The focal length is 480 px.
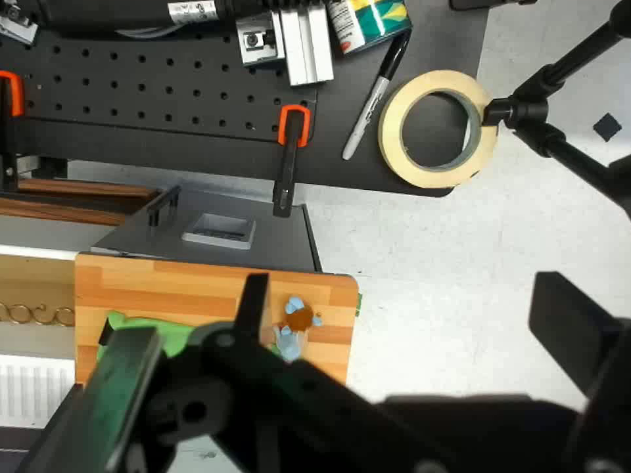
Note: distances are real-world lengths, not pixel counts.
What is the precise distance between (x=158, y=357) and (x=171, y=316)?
24.45 inches

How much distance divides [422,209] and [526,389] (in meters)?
0.625

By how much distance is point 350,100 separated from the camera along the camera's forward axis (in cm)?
47.3

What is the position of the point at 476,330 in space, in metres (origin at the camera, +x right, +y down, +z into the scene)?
(0.432, 0.252, 1.286)

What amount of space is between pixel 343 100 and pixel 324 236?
735 millimetres

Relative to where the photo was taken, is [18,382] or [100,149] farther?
[18,382]

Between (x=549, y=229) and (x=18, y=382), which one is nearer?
(x=18, y=382)

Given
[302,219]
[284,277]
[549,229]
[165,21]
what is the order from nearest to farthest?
[165,21], [284,277], [302,219], [549,229]

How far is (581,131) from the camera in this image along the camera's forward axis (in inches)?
44.80

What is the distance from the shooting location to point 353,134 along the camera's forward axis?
475 mm

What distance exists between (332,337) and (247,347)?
574 mm

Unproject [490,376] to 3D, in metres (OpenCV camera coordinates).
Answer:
(0.489, 0.392, 1.332)

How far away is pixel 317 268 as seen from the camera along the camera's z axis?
714 mm

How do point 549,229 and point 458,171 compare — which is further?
point 549,229

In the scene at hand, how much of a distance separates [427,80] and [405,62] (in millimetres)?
29

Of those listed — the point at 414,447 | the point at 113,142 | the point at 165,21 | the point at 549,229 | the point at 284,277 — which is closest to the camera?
the point at 414,447

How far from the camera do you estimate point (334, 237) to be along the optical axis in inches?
47.14

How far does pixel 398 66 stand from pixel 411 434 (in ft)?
1.455

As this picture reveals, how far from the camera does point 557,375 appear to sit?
1.344 metres

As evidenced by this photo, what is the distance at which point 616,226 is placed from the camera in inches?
48.32

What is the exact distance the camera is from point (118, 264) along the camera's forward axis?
675mm

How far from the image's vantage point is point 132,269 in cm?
67.7

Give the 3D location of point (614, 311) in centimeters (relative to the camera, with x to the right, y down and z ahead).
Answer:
(81.5, 20.6, 129.5)
